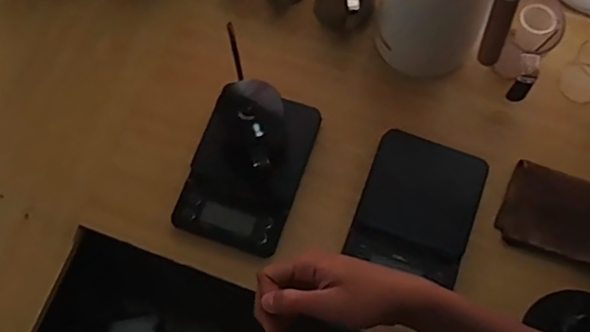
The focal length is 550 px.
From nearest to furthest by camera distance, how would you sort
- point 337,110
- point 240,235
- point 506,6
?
point 506,6 < point 240,235 < point 337,110

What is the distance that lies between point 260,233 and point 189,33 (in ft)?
0.95

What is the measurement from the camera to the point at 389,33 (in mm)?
697

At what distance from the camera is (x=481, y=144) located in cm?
69.6

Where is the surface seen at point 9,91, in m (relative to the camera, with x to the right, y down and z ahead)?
(-0.379, -0.099, 0.731)

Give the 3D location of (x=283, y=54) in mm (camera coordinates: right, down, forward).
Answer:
(-16, -147, 738)

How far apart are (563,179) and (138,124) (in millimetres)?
529

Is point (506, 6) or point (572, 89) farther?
point (572, 89)

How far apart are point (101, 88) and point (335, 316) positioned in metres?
0.47

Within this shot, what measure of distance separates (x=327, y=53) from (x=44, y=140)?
38.4cm

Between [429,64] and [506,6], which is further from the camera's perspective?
[429,64]

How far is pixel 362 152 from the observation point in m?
0.69

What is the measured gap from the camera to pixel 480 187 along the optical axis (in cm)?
64.6

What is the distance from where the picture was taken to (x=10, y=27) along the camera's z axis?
76.7cm

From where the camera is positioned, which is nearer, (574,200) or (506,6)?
(506,6)

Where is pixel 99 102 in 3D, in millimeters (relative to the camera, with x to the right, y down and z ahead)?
(-257, -83, 726)

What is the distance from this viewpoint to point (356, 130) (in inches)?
27.41

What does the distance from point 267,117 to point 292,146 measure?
0.242 feet

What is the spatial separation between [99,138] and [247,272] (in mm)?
262

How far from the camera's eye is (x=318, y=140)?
687mm

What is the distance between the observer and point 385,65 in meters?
0.73

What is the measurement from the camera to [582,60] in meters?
0.72

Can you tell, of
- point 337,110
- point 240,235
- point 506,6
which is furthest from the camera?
point 337,110
